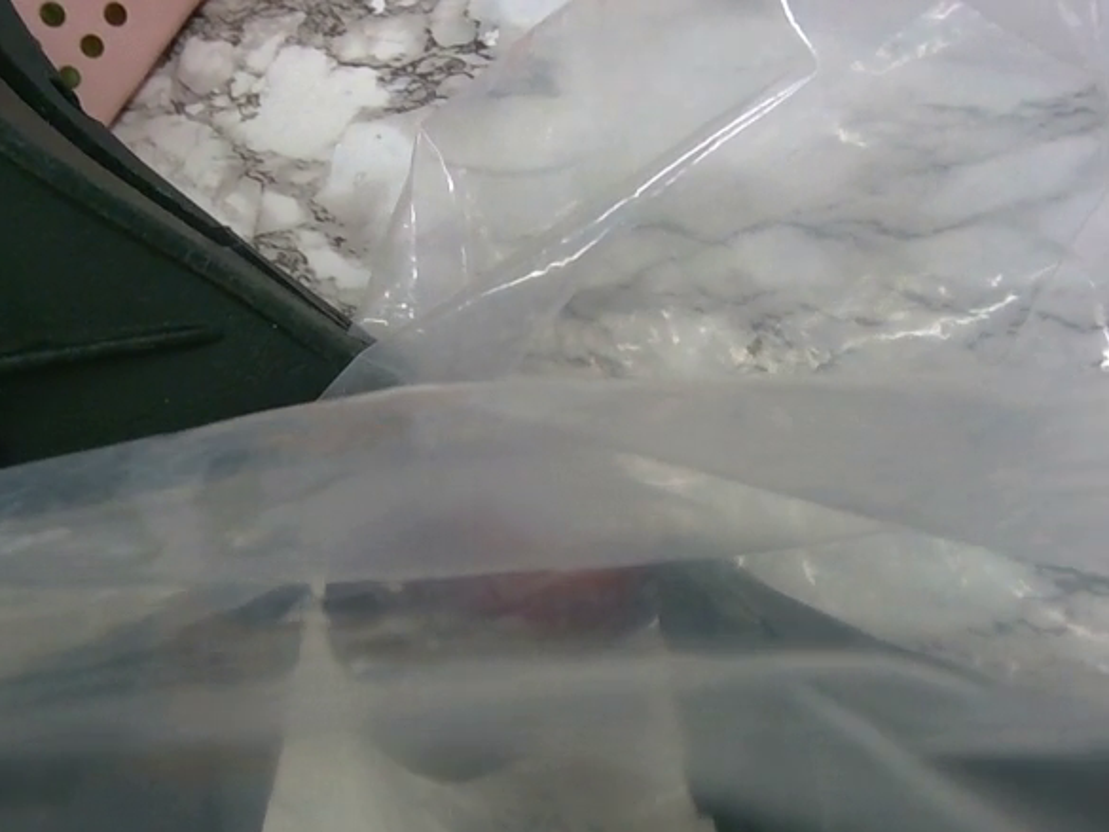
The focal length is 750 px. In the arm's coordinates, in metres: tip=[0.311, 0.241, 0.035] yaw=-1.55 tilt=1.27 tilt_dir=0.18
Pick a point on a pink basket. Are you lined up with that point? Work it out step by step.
Pink basket: at (105, 46)
Going straight down, the gripper lands at: (504, 559)
Error right in the picture ≈ -0.162 m
Error up in the picture ≈ 0.211 m
Picture right, in the arm's axes = (cos(yaw), sin(yaw)) = (cos(-1.55), sin(-1.55)) = (0.021, -1.000)
Picture up, in the arm's axes = (-sin(yaw), cos(yaw)) = (1.000, 0.021)
Move = error right × picture right + error up × picture up = -0.162 × (0.021, -1.000) + 0.211 × (1.000, 0.021) = (0.208, 0.166) m
Goal = tip + move = (0.311, 0.241) + (0.208, 0.166) = (0.519, 0.407) m
Distance to move = √(0.208² + 0.166²) = 0.266 m
Lined up (within 0.02 m)? 0.266 ≥ 0.02, so no
